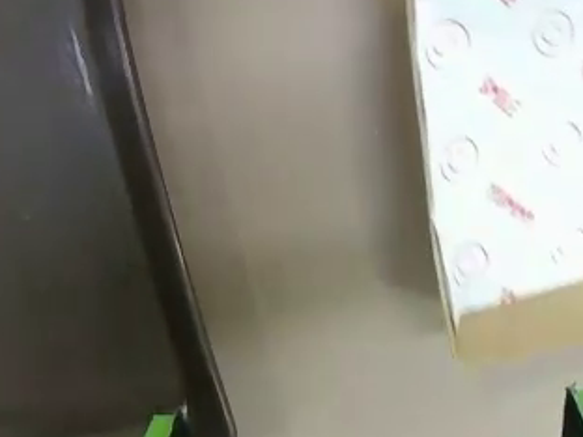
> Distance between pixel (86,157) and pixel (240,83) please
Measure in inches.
2.4
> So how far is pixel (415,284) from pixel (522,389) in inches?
3.0
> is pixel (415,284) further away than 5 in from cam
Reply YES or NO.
YES.
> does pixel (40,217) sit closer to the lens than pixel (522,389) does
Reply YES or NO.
YES.
